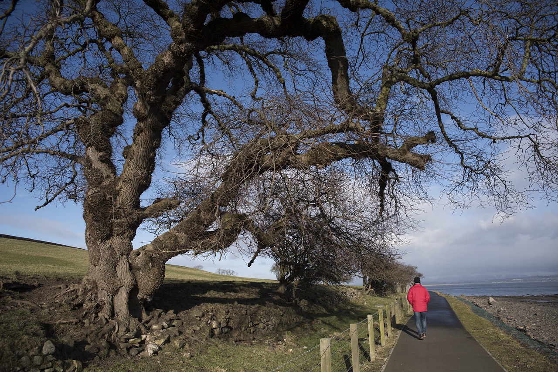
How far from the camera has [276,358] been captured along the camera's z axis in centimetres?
888

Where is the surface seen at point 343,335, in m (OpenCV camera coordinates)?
(2.37, 5.50, 12.61)

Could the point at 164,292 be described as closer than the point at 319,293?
Yes

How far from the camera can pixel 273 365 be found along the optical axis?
8.10m

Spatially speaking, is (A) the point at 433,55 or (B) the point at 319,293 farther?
(B) the point at 319,293

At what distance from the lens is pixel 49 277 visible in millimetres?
10227

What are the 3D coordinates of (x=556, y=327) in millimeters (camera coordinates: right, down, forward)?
(13474, 6902, 16656)

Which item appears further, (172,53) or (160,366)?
(172,53)

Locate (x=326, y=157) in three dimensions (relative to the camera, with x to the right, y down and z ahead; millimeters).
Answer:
(894, -526, 6410)

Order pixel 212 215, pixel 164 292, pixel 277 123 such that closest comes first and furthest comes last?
pixel 277 123
pixel 212 215
pixel 164 292

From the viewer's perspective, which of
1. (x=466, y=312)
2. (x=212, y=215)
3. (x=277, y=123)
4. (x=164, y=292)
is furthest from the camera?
(x=466, y=312)

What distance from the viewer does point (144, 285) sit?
8.52 metres

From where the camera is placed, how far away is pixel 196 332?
9.29 m

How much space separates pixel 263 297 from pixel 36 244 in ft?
73.8

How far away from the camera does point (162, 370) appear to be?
22.1 ft

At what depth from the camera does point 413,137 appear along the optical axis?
6.82m

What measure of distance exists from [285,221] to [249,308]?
7.09 m

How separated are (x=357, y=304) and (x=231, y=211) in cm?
1806

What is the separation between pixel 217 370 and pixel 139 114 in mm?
6293

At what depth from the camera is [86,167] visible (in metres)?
8.78

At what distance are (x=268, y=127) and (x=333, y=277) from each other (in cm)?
846

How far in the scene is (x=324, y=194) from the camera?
272 inches

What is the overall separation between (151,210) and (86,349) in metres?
3.29
